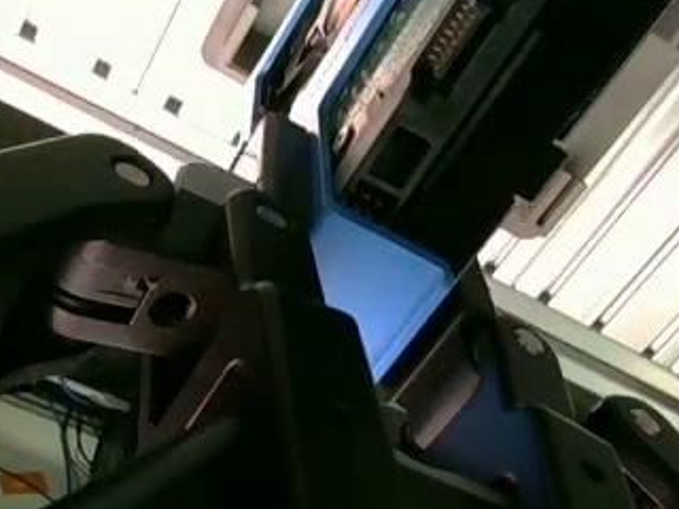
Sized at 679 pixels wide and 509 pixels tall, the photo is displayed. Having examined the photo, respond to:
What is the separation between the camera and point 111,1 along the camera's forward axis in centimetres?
40.6

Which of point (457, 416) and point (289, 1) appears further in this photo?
point (289, 1)

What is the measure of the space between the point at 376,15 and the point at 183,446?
3.81 inches

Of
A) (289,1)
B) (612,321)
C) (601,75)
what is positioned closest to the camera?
(601,75)

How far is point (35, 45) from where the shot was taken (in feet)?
1.36

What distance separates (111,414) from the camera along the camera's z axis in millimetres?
1300

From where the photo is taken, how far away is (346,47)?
0.532ft

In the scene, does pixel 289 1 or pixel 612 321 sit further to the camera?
pixel 612 321

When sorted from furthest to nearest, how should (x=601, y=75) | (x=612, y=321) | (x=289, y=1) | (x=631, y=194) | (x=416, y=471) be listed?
(x=612, y=321) → (x=631, y=194) → (x=289, y=1) → (x=601, y=75) → (x=416, y=471)

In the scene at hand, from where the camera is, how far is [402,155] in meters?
0.13

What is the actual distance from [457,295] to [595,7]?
0.156ft

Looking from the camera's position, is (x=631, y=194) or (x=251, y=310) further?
(x=631, y=194)

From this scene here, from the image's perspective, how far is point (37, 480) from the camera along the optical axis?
4.760 ft

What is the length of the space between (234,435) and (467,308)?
59 mm

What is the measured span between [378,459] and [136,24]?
1.221 feet

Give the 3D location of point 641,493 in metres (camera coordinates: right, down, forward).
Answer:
(0.041, 0.032, 0.116)

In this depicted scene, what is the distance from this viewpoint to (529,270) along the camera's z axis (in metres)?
0.49

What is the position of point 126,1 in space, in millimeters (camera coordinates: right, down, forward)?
(-104, -124, 406)

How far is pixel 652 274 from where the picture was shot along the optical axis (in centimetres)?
49.0

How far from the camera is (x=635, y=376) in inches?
20.75

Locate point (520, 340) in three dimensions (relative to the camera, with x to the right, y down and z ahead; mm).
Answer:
(27, 13, 127)

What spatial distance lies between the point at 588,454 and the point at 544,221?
1.149 feet
